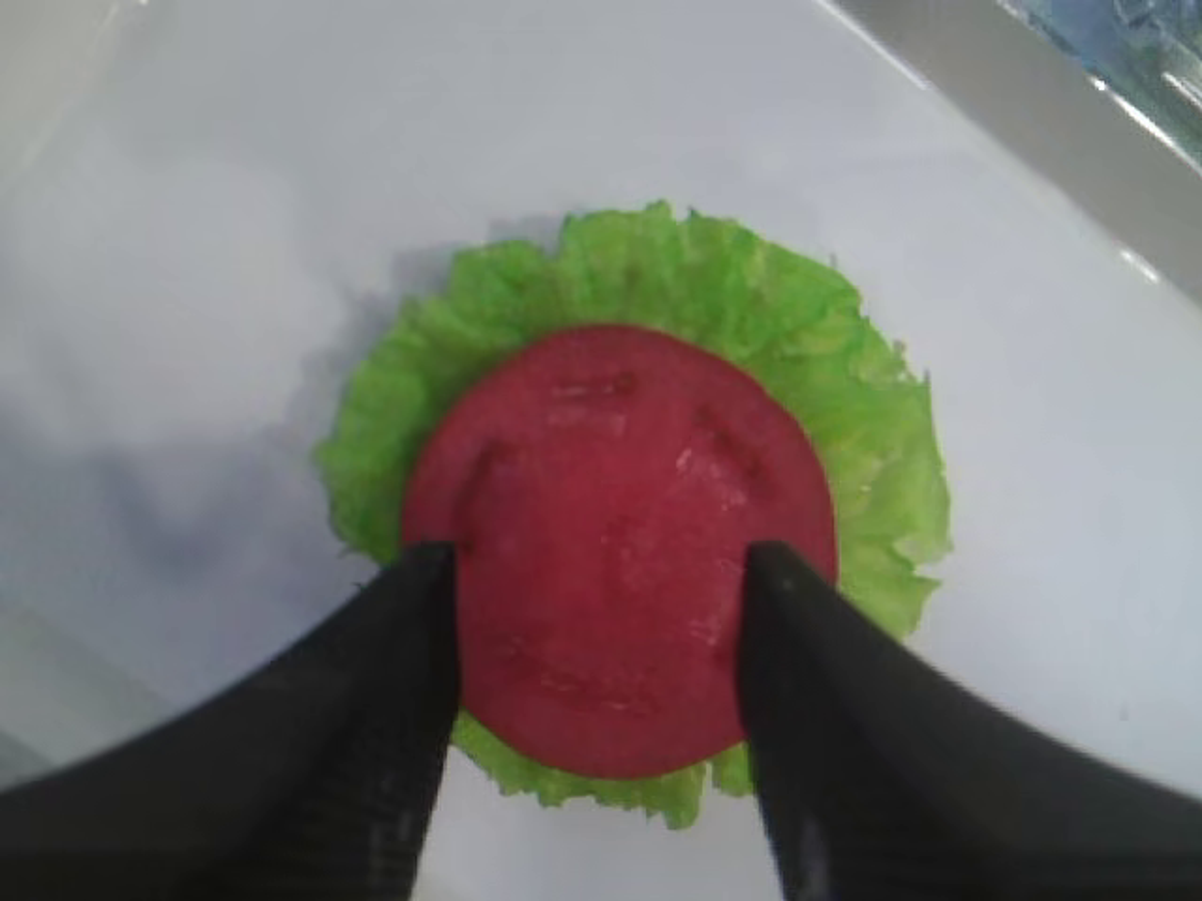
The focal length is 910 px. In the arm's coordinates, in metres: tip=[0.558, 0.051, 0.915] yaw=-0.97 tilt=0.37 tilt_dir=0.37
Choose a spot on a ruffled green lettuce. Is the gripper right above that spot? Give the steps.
Ruffled green lettuce: at (703, 280)
Where the gripper would land: (579, 556)
Gap right in the image ≈ 0.024 m
Gap up in the image ≈ 0.051 m
Image right, in the arm's axes = (cos(yaw), sin(yaw)) = (cos(-0.97), sin(-0.97)) = (0.565, -0.825)
Image up, in the arm's axes = (-sin(yaw), cos(yaw)) = (0.825, 0.565)
Move = gap right * image right + gap up * image up = 0.024 * (0.565, -0.825) + 0.051 * (0.825, 0.565) = (0.056, 0.009) m
New position = tip + move = (0.558, 0.051) + (0.056, 0.009) = (0.614, 0.060) m
Length of the move = sqrt(0.056^2 + 0.009^2) = 0.057 m
Lined up (within 0.02 m)? 0.057 >= 0.02, so no
